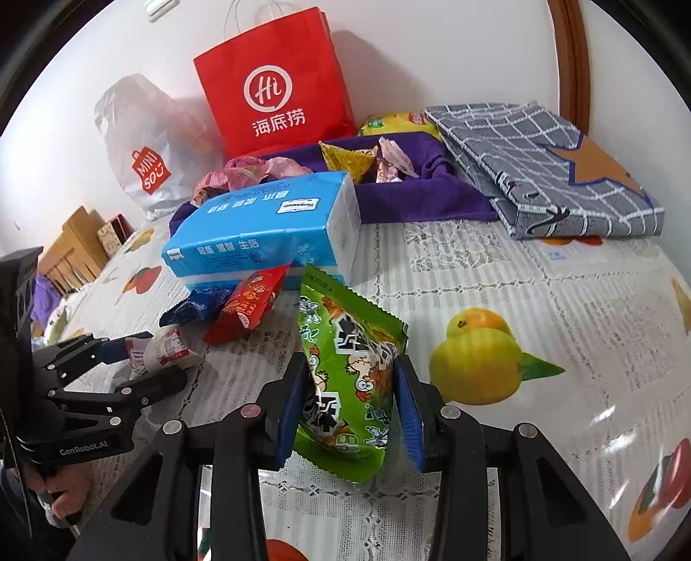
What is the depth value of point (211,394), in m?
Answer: ~0.143 metres
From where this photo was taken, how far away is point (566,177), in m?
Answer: ~0.216 metres
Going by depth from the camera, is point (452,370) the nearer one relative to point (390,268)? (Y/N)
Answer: Y
